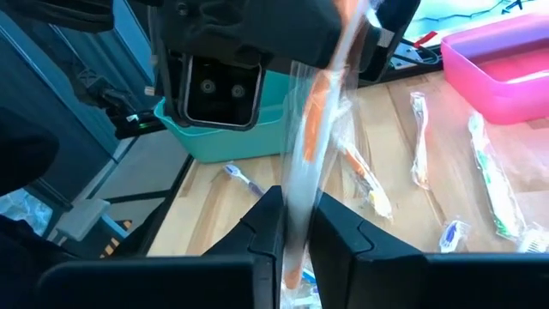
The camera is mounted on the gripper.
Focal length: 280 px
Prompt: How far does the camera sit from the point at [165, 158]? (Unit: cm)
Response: 232.2cm

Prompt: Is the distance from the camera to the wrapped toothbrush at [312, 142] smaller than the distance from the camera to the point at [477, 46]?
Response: yes

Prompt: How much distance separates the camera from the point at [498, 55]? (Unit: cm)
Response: 47.2cm

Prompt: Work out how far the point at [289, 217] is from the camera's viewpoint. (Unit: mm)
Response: 88mm

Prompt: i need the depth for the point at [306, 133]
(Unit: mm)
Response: 80mm

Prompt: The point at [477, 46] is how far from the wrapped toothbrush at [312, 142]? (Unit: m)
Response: 0.539m

